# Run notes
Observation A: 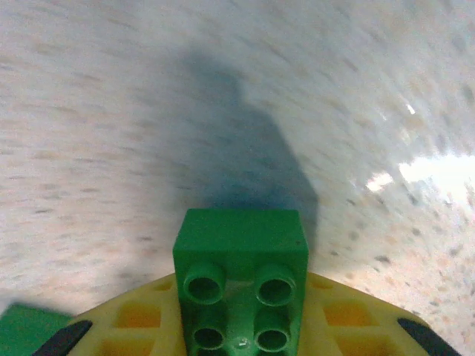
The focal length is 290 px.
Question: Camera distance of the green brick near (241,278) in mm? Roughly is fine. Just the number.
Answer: 69

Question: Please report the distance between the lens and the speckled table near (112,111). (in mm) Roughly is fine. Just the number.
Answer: 83

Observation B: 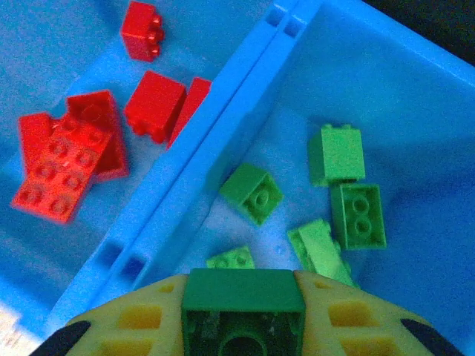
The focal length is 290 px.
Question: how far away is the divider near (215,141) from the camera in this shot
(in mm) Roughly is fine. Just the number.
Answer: 128

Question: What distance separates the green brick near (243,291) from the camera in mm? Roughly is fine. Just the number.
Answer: 75

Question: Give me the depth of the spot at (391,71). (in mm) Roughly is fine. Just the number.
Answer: 165

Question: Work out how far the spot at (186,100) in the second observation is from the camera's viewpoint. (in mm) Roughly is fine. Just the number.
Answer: 213

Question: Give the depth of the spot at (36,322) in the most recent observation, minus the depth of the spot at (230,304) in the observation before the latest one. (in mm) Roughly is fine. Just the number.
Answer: 82

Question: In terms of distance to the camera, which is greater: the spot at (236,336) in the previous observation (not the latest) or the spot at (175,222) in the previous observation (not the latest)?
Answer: spot at (175,222) in the previous observation (not the latest)

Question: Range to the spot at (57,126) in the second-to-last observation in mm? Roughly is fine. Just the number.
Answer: 87

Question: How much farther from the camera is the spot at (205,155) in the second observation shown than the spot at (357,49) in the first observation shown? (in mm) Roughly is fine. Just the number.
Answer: 57

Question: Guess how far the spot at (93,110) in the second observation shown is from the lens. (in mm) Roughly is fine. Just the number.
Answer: 214

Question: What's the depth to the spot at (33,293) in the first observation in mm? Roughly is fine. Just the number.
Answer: 122

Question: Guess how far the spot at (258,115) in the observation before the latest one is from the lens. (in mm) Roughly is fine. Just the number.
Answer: 78

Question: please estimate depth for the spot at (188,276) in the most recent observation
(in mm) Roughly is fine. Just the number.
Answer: 82

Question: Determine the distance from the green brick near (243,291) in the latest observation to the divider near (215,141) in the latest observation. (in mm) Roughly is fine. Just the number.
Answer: 71

